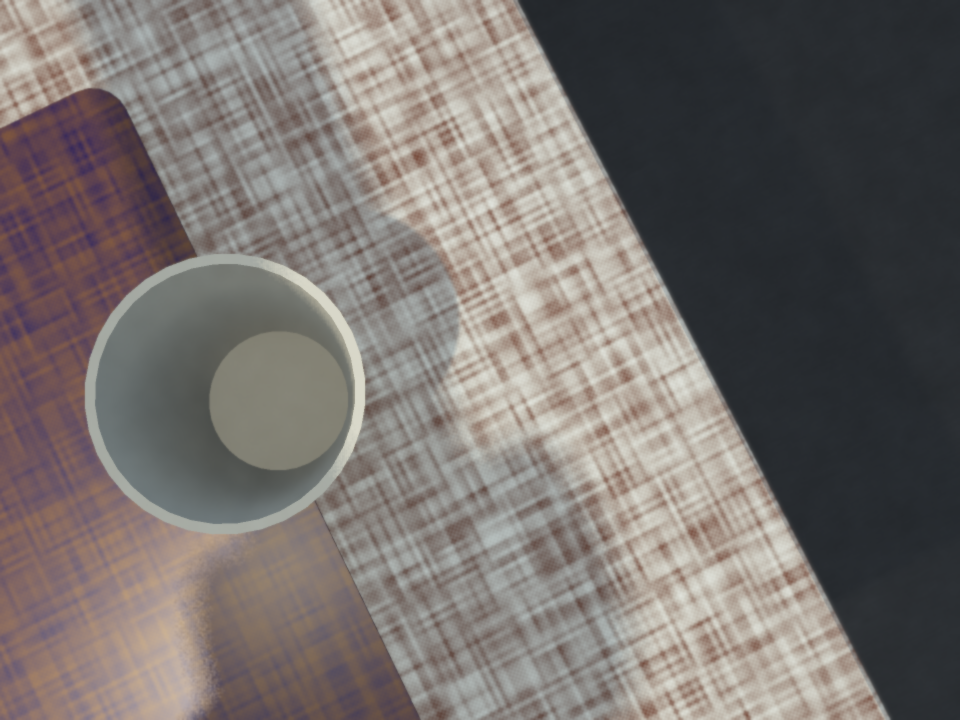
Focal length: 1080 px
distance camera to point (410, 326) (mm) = 407
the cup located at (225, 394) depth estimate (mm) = 399
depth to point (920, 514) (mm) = 1296
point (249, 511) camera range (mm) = 328
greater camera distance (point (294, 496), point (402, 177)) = point (402, 177)
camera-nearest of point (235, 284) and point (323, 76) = point (235, 284)
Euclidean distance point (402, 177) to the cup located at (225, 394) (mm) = 105
